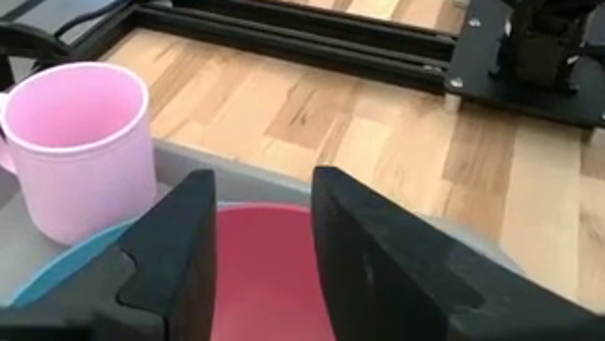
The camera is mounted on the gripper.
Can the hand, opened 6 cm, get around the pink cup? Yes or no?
No.

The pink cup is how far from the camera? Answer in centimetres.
32.4 cm.

